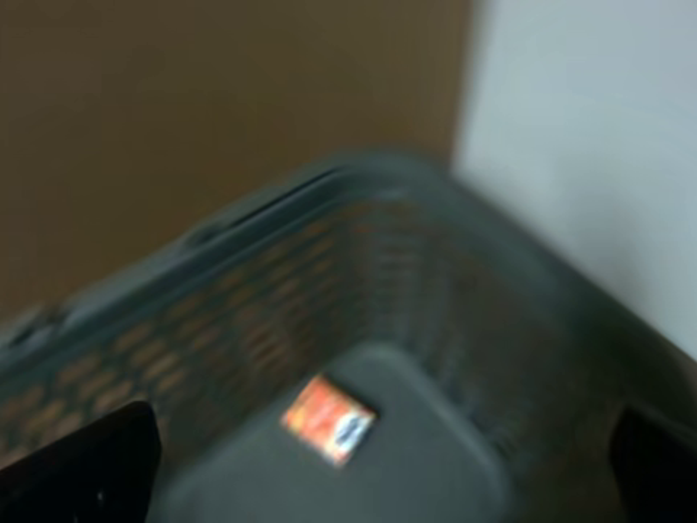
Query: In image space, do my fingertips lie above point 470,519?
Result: yes
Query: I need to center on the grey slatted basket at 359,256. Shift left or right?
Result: left
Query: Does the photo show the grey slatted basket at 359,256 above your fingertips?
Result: yes
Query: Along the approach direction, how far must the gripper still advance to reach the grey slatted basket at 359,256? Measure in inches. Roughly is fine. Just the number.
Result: 12
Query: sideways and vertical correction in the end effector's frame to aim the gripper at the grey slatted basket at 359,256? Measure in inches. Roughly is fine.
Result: left by 1; down by 4
